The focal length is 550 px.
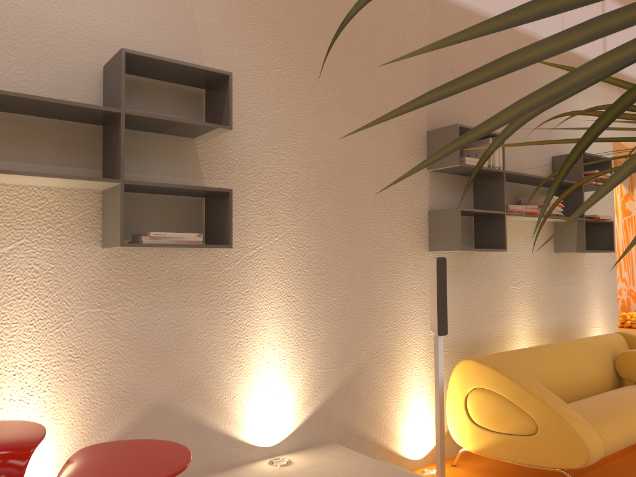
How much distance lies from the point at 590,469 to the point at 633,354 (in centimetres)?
107

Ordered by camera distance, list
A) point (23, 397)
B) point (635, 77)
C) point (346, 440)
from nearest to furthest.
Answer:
point (23, 397)
point (346, 440)
point (635, 77)

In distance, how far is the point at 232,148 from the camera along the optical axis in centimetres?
274

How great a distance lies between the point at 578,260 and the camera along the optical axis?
4.71m

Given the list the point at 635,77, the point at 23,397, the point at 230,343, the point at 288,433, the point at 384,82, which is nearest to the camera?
the point at 23,397

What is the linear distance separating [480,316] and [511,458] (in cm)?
106

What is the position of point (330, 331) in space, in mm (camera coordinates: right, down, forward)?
(67, 520, 3064)

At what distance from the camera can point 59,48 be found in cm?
228

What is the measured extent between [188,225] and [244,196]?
13.3 inches

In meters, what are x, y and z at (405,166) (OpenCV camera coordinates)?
(0.55, -0.46, 3.48)

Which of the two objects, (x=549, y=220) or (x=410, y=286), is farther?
(x=549, y=220)

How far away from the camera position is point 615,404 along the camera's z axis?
3317 millimetres

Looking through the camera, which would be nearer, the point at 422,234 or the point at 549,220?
the point at 422,234

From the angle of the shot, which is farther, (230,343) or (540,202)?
(540,202)

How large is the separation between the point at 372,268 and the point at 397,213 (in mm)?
399

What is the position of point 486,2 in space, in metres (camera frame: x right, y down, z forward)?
(1.24, -1.74, 4.07)

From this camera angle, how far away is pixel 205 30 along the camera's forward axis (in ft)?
8.80

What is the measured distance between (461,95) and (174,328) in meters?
2.54

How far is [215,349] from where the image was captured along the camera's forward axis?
264cm

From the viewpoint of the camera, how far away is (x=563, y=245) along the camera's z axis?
442 cm

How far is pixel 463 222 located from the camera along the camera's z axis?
3.80 metres

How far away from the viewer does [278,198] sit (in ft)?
9.50

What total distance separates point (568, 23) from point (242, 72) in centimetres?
338
